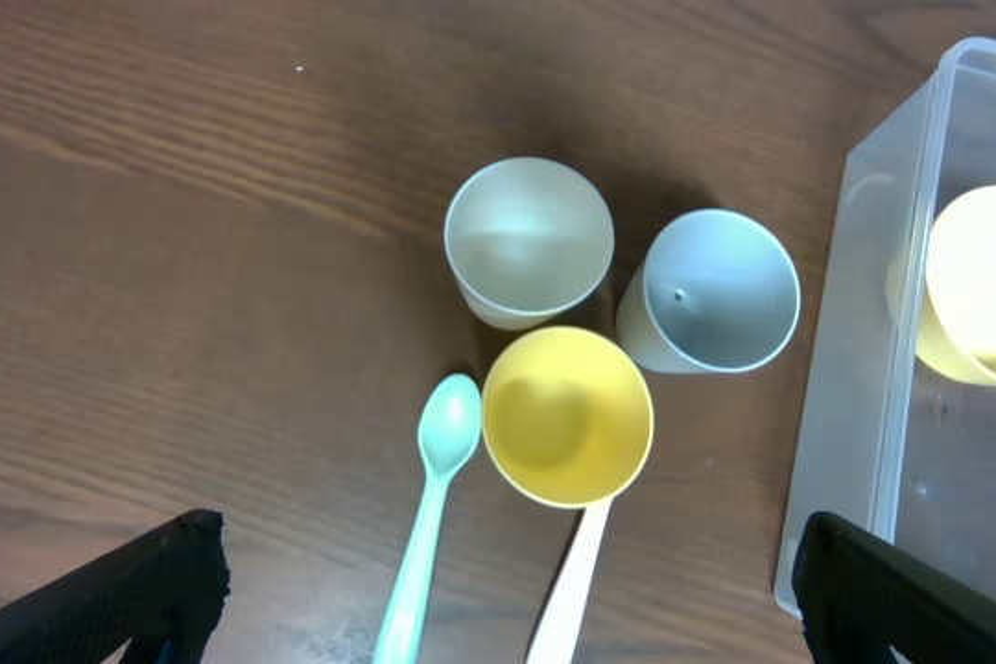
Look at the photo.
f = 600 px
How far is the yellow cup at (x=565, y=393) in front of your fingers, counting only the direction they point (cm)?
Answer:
Approximately 21.5 cm.
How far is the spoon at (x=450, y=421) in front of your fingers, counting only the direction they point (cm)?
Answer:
Approximately 20.2 cm.
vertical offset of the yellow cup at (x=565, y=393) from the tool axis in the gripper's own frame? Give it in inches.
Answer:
The gripper should go 4.2 in down.
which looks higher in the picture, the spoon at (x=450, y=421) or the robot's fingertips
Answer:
In the picture, the spoon at (x=450, y=421) appears higher than the robot's fingertips.
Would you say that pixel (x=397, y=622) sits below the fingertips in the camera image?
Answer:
Yes.
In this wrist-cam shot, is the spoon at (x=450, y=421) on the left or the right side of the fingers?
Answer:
It's left for the spoon at (x=450, y=421).
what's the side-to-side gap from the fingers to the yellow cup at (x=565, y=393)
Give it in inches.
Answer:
It's 1.4 in to the right.
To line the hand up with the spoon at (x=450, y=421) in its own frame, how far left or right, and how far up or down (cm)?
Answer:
Shift 2.7 cm to the left and 11.5 cm down.
